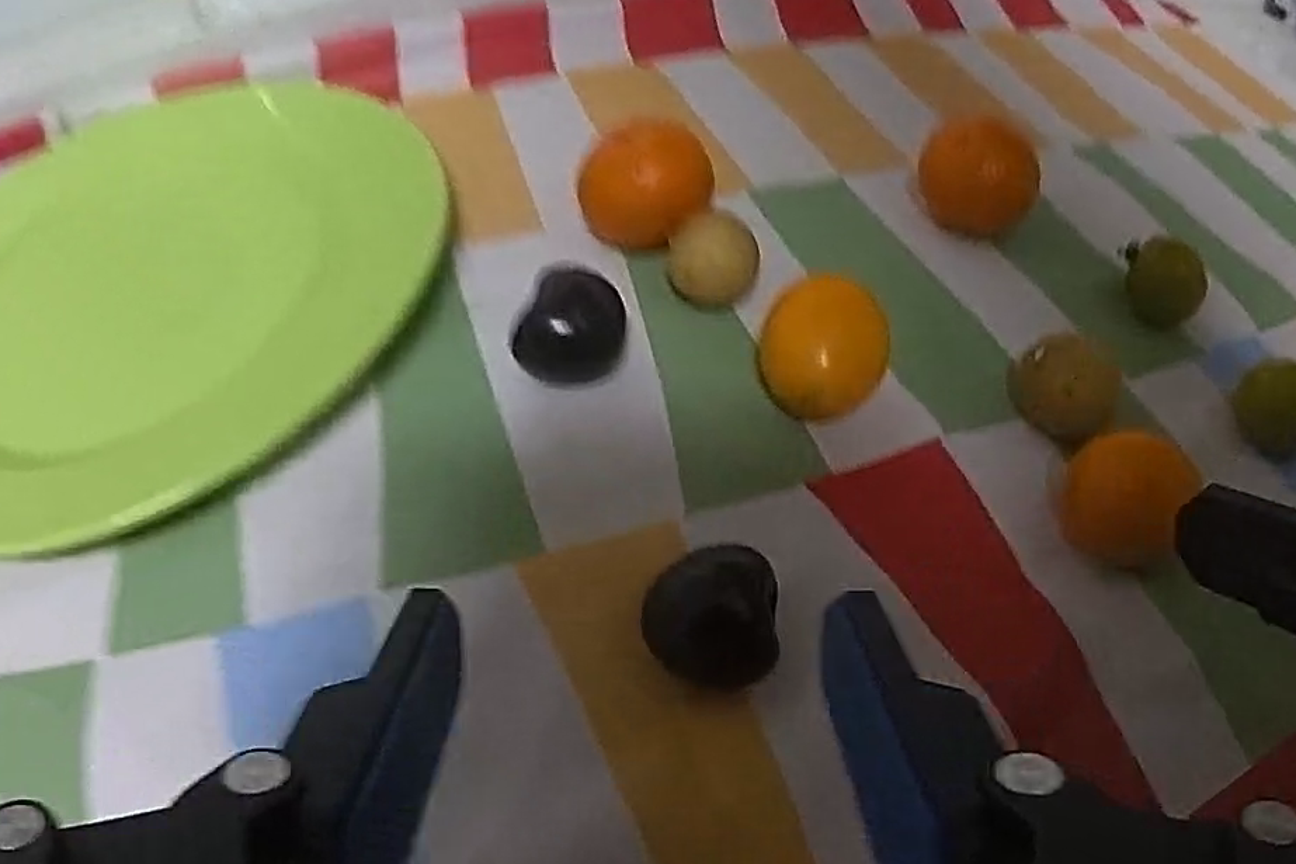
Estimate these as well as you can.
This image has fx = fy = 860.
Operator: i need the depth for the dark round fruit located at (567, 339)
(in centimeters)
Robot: It's about 20.5 centimeters away.
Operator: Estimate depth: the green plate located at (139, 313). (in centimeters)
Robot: Maybe 23.5 centimeters.
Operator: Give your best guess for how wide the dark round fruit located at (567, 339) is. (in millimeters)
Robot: That'd be about 26 millimeters.
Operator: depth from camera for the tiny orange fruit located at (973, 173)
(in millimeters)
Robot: Its depth is about 247 millimeters.
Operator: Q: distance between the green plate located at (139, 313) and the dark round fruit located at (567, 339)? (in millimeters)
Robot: ~142 millimeters
